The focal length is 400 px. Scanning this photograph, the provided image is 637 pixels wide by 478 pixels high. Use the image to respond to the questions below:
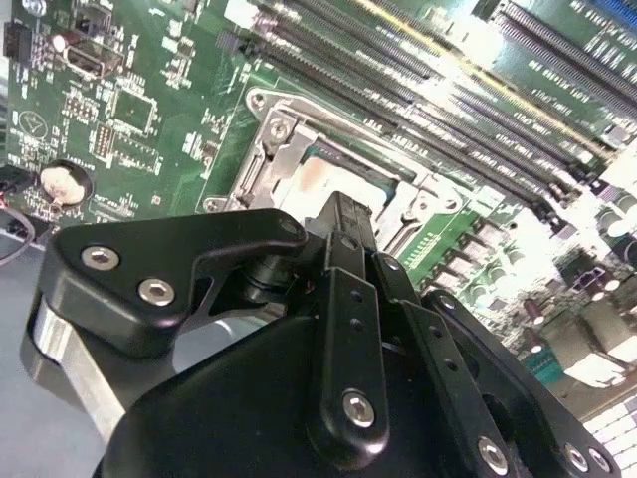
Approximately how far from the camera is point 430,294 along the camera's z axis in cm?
12.5

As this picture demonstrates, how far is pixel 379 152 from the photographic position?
16.5 cm

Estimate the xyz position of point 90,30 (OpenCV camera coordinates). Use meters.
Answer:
(-0.085, -0.077, 0.146)

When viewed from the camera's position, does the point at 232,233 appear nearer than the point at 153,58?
Yes

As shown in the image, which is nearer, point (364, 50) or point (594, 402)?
point (364, 50)

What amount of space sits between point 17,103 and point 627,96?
9.58 inches

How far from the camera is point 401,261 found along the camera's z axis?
0.652 ft

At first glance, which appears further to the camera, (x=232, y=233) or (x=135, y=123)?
(x=135, y=123)

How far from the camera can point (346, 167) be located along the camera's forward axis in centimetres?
16.7

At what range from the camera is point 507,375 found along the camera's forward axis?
10.0 cm

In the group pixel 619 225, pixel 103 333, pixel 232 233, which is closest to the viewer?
pixel 103 333

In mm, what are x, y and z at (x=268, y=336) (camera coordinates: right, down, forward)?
(-10, 20, 81)

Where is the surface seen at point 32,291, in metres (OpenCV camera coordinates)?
(-0.136, 0.026, 0.186)

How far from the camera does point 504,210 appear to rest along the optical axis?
0.586 feet

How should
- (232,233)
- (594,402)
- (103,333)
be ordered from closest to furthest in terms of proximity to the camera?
1. (103,333)
2. (232,233)
3. (594,402)

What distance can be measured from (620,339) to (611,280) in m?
0.028

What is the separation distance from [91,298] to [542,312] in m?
0.211

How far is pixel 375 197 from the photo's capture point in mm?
173

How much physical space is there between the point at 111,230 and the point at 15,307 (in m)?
0.139

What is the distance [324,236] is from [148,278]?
6.7 centimetres

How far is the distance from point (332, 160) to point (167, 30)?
81mm

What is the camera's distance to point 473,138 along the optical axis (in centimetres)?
16.0

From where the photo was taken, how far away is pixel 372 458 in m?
0.061
